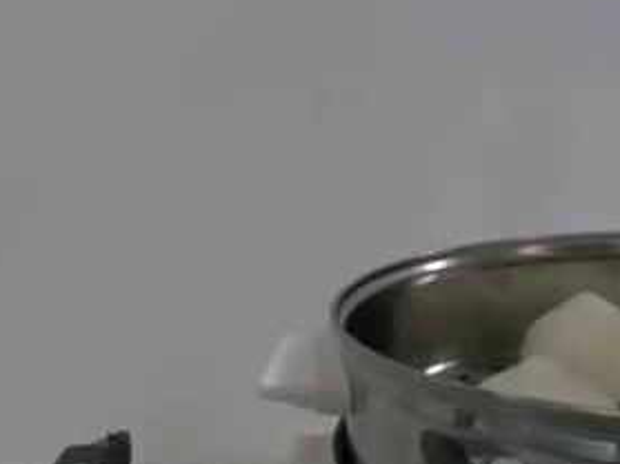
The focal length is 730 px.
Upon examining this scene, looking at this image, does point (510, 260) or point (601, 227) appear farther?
point (601, 227)

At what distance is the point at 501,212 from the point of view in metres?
0.66

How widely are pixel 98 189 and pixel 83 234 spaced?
41mm

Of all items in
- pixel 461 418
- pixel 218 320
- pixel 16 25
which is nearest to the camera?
pixel 461 418

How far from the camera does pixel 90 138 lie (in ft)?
1.96

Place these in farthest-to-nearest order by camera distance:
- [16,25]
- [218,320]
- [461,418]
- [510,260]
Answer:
[218,320], [16,25], [510,260], [461,418]

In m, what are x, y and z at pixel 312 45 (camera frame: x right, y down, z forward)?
(0.000, -0.152, 0.612)

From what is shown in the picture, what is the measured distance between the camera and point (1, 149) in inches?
23.14

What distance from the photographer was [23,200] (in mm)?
597

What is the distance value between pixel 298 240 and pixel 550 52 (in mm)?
264

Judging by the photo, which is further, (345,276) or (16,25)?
(345,276)

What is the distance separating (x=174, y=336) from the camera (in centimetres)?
63.7

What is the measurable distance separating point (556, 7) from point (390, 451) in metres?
0.47

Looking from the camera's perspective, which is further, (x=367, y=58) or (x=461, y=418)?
(x=367, y=58)

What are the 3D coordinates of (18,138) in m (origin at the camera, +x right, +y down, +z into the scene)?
(-0.241, -0.077, 0.588)

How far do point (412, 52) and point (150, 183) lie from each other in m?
0.24

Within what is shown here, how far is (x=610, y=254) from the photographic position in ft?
1.57

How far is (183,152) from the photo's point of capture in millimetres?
611

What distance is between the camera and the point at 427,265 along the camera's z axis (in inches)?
17.79

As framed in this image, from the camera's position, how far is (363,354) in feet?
0.97

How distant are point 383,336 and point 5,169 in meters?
0.36

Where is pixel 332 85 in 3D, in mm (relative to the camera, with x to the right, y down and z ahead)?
(17, -121, 620)

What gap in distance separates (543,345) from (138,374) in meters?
0.36
